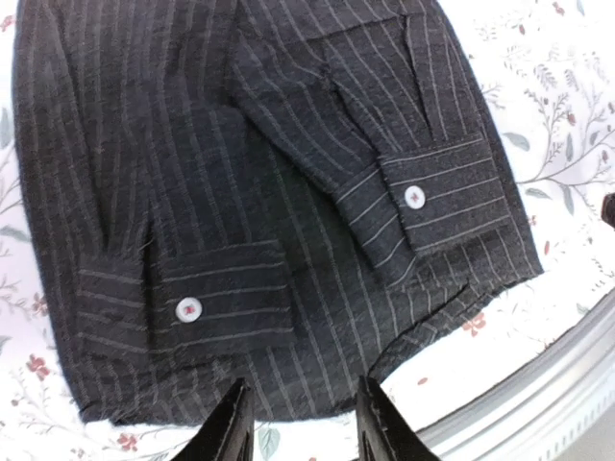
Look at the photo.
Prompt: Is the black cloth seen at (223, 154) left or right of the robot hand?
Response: Left.

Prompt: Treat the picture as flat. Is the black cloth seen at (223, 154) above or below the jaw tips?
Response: Above.

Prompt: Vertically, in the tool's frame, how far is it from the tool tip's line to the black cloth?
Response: 2.1 in up.

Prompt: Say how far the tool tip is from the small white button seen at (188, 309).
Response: ~3.1 in.

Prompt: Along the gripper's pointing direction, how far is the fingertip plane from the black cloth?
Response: ~3.6 in.

